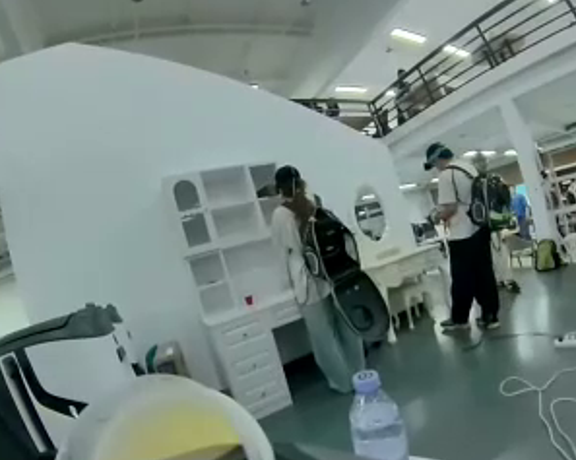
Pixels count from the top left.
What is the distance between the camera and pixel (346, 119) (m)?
around 5.61 m
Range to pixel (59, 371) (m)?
around 0.73 m
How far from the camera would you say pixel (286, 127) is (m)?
around 2.89 m
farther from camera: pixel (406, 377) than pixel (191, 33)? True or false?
false
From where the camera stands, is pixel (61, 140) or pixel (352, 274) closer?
pixel (352, 274)
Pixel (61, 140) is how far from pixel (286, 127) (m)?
around 2.00 m
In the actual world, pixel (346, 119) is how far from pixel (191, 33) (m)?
around 3.34 m
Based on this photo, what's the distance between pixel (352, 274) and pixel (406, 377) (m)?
around 0.85 m
